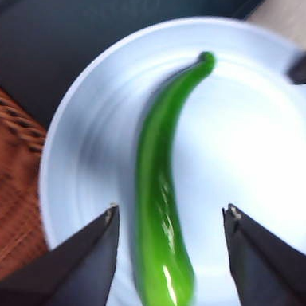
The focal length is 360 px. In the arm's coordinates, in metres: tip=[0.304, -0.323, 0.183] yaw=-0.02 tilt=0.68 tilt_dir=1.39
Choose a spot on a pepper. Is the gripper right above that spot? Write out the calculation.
Pepper: pixel (163, 207)
Spot straight below the gripper: (155, 233)
Offset right in the image ≈ 0.004 m
Offset up in the image ≈ 0.014 m
Image right, in the arm's axes = (cos(yaw), sin(yaw)) = (cos(-0.02), sin(-0.02)) = (1.000, -0.020)
Image up, in the arm's axes = (-sin(yaw), cos(yaw)) = (0.020, 1.000)
Move = offset right × image right + offset up × image up = 0.004 × (1.000, -0.020) + 0.014 × (0.020, 1.000) = (0.004, 0.014) m
New position = tip + move = (0.304, -0.323) + (0.004, 0.014) = (0.308, -0.309) m
Distance to move = √(0.004² + 0.014²) = 0.015 m
Lined up (within 0.02 m)? 0.015 < 0.02, so yes
